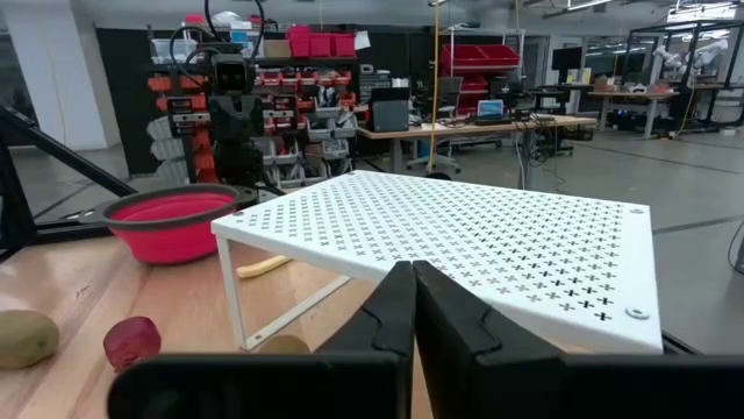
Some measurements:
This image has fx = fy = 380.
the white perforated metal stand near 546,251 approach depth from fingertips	129 mm
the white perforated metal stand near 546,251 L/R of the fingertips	right
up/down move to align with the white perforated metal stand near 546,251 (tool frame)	58 mm down
